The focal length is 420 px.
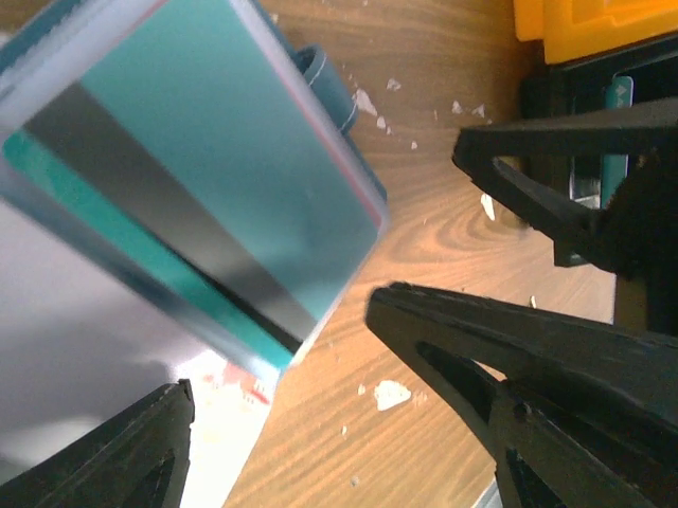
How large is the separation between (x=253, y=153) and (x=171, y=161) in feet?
0.07

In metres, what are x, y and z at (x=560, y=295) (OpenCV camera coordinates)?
(0.198, 0.033, 0.366)

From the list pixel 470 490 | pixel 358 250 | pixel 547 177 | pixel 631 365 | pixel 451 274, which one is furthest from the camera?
pixel 470 490

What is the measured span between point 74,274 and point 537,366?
90 mm

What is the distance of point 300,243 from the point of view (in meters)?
0.12

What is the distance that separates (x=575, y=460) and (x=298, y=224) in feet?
0.27

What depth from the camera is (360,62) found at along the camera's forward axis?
14.4 centimetres

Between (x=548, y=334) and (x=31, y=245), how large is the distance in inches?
3.83

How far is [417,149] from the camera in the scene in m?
0.18

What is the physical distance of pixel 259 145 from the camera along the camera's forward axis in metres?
0.10

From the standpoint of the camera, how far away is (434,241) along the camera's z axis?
0.20 meters

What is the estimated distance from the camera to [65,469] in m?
0.06

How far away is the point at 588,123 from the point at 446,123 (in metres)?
0.07

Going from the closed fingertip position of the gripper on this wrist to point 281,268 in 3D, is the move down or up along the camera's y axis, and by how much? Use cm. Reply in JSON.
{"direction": "up", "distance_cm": 3.2}

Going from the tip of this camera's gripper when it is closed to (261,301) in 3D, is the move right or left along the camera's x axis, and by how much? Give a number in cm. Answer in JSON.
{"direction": "left", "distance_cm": 2.1}

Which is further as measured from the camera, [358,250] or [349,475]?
[349,475]

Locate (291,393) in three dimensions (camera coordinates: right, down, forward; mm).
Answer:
(-16, 46, 143)

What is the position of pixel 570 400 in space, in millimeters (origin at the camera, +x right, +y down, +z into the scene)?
(43, 26, 76)

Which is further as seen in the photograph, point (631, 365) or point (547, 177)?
point (547, 177)

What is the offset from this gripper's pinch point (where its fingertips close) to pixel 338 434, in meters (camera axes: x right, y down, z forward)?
(0.000, 0.036, 0.070)

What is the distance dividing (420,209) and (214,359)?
0.11 meters

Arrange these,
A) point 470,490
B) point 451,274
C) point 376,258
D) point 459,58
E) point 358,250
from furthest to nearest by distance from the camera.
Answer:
point 470,490, point 451,274, point 459,58, point 376,258, point 358,250

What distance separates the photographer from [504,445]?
0.09 meters

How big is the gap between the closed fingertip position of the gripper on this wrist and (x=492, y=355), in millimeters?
36

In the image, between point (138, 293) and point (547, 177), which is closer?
point (138, 293)

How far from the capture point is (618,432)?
2.80 inches

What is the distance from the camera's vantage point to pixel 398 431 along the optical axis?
0.20m
